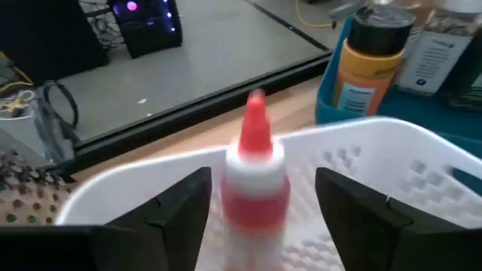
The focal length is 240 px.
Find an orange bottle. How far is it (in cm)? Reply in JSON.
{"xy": [373, 44], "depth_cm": 18.5}
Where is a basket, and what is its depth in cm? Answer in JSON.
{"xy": [380, 150], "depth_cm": 16.3}
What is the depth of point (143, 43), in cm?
200.3
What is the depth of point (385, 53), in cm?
18.8
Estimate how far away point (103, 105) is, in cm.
163.5
